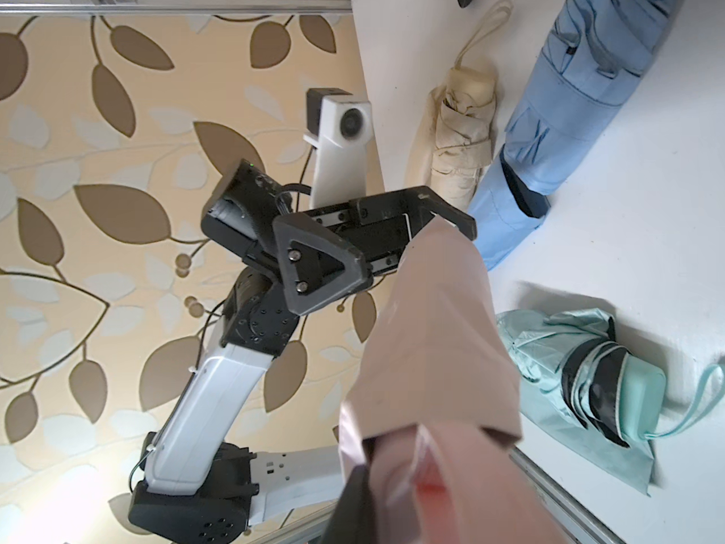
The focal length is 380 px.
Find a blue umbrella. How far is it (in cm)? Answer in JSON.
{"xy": [602, 41], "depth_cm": 23.3}
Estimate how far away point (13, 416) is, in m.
0.668
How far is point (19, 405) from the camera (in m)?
0.669
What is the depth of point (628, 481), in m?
0.319
